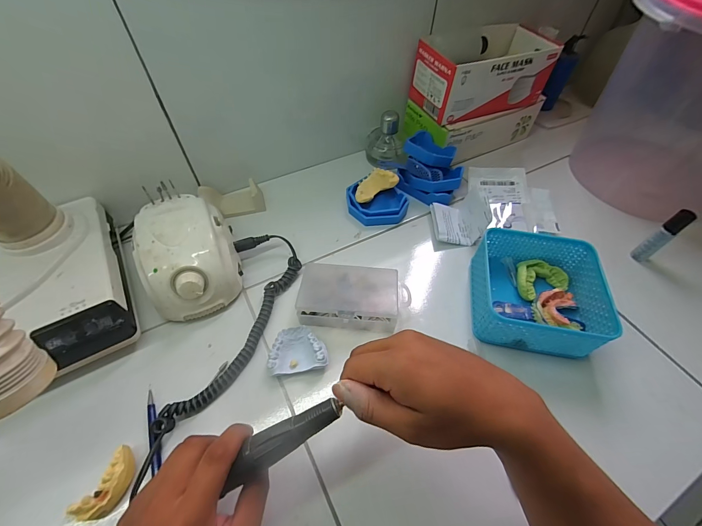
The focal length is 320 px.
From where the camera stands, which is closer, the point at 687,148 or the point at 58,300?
the point at 58,300

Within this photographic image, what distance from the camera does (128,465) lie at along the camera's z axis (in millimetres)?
290

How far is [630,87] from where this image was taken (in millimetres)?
467

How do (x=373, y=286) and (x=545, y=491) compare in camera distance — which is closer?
(x=545, y=491)

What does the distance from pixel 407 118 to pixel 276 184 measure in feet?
0.854

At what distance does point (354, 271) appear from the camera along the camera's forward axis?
403mm

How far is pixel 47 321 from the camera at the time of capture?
0.313 meters

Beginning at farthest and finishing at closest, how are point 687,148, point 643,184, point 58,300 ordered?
point 643,184, point 687,148, point 58,300

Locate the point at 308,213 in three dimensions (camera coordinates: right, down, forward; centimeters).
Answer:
(-6.7, -7.8, 50.2)

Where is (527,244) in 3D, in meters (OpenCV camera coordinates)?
(0.225, -0.024, 0.410)

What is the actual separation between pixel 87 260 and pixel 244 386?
0.225 meters

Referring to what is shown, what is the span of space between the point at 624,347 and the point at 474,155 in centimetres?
36.2

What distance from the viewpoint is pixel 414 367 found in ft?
0.701

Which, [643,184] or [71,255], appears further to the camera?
[643,184]

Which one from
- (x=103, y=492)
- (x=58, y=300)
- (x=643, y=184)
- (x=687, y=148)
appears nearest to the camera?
(x=103, y=492)

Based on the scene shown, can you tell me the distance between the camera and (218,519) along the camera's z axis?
0.762ft

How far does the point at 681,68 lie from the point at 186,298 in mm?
668

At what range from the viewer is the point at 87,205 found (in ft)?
1.334

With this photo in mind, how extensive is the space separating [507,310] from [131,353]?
442 mm

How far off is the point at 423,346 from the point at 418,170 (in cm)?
33.5

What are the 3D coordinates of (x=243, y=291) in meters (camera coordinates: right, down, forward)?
(-0.139, 0.036, 0.416)

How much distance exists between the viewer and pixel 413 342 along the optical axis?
0.761 ft

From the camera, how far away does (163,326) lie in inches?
15.22
